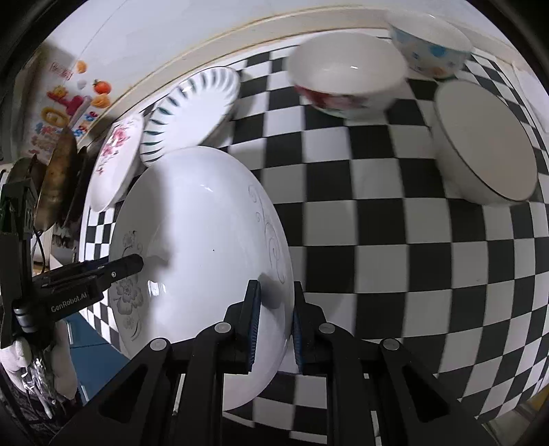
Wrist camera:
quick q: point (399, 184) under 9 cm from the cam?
No
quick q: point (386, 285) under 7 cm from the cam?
No
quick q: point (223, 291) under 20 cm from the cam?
Yes
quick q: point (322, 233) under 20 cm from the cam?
Yes
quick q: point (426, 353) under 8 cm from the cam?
No
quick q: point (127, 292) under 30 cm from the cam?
Yes
